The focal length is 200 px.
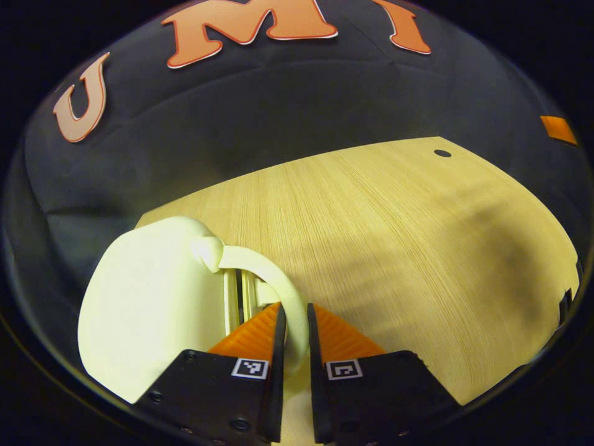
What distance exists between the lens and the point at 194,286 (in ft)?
0.443

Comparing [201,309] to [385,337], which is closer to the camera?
[201,309]

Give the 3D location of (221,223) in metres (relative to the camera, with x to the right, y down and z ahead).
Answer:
(-0.166, 0.000, 0.410)

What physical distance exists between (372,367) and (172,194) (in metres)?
0.621

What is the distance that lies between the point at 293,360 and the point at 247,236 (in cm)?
28.2

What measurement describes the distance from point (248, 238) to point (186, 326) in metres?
0.251

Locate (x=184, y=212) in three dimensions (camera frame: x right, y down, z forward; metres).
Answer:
(-0.306, -0.033, 0.478)

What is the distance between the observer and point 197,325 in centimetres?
11.9

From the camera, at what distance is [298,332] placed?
0.380ft

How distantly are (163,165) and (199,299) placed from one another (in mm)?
454

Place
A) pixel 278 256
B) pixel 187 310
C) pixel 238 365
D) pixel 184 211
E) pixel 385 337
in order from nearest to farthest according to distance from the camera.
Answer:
pixel 238 365
pixel 187 310
pixel 385 337
pixel 278 256
pixel 184 211

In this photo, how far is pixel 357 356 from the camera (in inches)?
2.94

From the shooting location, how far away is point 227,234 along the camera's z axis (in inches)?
15.04

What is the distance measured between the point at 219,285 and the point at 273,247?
187mm

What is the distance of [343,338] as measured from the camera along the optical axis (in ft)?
0.306

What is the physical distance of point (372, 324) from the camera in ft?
0.661

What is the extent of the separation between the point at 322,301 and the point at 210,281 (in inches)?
6.22

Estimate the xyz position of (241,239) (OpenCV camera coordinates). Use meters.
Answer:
(-0.106, 0.035, 0.363)

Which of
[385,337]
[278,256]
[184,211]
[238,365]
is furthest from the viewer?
[184,211]

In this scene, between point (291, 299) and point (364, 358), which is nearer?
point (364, 358)

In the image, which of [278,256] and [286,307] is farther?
[278,256]

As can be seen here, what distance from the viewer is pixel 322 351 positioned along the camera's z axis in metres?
0.083

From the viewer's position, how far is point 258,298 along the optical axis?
14.8 cm
